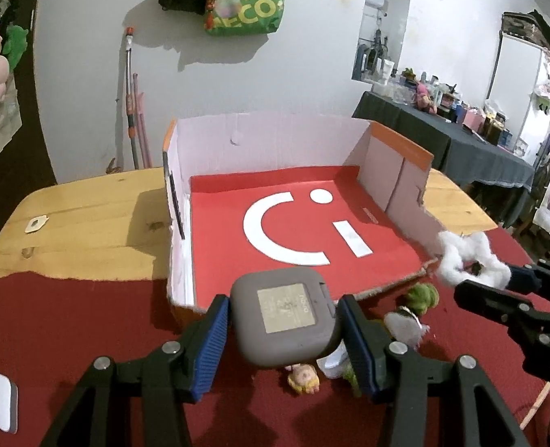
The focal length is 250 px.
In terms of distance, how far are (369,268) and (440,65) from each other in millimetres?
1670

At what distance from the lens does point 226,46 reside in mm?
936

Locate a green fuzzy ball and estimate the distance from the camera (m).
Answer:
[422, 296], 0.200 m

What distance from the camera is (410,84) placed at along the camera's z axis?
1101 millimetres

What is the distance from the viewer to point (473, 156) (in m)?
0.780

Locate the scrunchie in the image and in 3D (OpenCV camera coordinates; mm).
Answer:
[466, 260], at (134, 24, 135)

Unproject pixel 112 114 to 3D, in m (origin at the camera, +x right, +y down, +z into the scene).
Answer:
(-0.831, -0.568, 0.986)

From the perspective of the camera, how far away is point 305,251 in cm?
26.3

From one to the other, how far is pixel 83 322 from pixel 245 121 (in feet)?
0.963

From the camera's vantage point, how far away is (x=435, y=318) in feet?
0.666

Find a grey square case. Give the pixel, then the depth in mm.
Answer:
[286,323], 100 mm

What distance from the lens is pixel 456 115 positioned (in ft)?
3.542

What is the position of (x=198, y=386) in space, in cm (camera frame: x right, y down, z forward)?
(-2.5, 5.2, 6.5)

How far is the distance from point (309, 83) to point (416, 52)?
28.36 inches

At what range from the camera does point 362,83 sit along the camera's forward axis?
3.875ft

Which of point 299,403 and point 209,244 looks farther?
point 209,244

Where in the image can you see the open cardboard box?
(178, 248)

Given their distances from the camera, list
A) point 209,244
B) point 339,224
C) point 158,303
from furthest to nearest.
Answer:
point 339,224
point 209,244
point 158,303

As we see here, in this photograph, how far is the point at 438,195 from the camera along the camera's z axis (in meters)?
0.419

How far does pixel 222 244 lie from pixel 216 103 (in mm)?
1081

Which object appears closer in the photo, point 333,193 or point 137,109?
point 333,193
